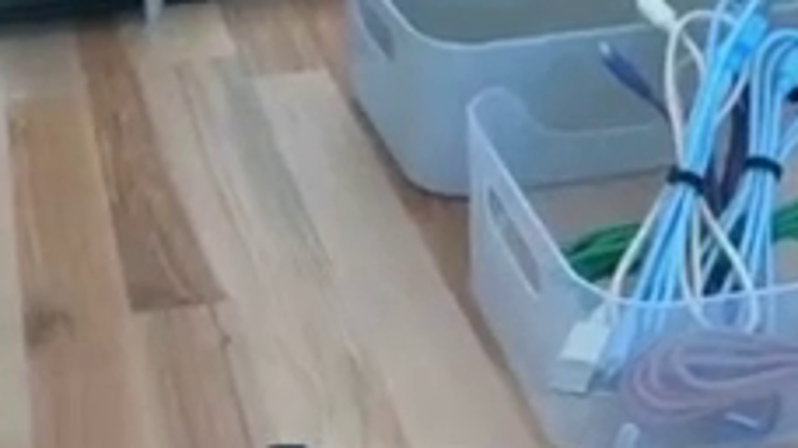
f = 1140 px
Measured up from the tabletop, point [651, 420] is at 2.2 centimeters.
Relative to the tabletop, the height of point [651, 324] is 6.6 centimeters.
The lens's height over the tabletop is 29.9 centimeters.
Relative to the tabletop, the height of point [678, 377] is 4.1 centimeters.
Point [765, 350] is 5.0 centimeters above the tabletop.
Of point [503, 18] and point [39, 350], point [39, 350] is lower.
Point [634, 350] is 5.5 centimeters above the tabletop.
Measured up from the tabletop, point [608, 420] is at 2.3 centimeters.
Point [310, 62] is 0.0 centimeters above the tabletop.
